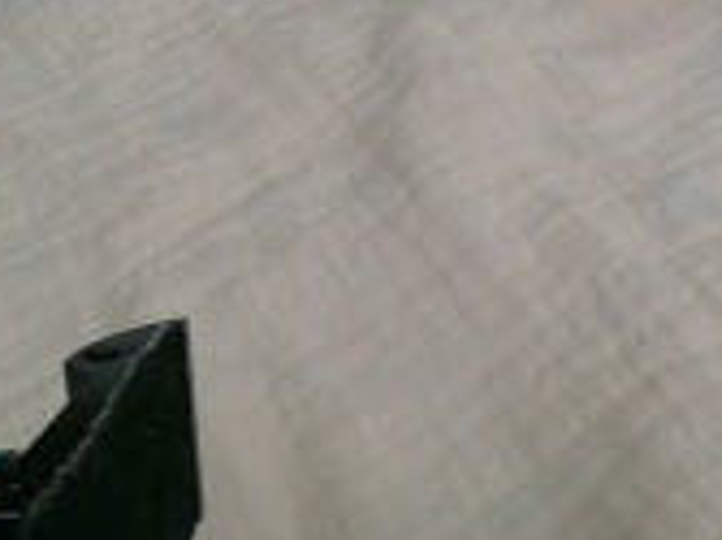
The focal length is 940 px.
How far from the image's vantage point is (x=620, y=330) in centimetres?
17.4

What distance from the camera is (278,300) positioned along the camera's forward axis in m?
0.192

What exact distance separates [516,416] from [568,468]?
0.54 inches

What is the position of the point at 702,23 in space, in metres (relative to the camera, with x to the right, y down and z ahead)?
(0.083, -0.059, 0.229)

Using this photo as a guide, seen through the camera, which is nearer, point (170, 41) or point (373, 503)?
point (373, 503)

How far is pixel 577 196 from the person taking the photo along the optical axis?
0.648ft

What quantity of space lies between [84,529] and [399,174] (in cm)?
14.7

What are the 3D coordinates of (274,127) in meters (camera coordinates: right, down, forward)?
(-0.020, -0.034, 0.229)

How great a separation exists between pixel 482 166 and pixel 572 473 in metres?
0.078

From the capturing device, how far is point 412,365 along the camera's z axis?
176mm

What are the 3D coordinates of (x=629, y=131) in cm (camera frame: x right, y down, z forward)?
(5.9, -3.0, 20.8)

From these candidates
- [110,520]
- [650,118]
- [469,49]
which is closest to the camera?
[110,520]

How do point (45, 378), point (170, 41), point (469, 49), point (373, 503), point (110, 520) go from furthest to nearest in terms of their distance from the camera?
point (170, 41) → point (469, 49) → point (45, 378) → point (373, 503) → point (110, 520)

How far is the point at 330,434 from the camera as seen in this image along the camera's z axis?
16.9 centimetres

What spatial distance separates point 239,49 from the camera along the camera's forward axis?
0.251m

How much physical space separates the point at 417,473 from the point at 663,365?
0.049 metres

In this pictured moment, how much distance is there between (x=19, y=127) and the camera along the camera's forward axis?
245 millimetres

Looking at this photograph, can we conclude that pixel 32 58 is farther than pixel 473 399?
Yes

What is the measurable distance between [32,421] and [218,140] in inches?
3.20

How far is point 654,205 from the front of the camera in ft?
0.633

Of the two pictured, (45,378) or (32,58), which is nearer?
(45,378)

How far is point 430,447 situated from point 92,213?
0.101m

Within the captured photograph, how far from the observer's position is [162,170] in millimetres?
224
